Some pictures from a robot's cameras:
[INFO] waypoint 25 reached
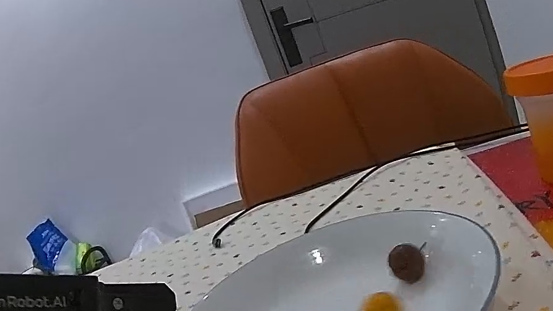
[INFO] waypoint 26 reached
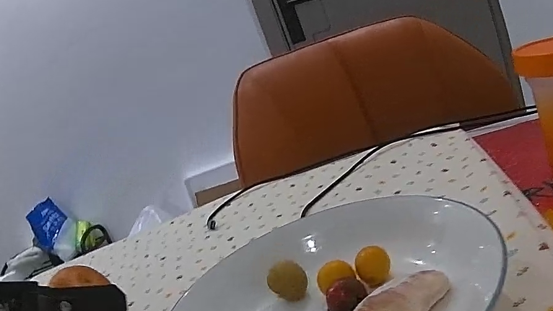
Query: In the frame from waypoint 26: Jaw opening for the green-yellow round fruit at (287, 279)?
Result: About 1.1 inches.
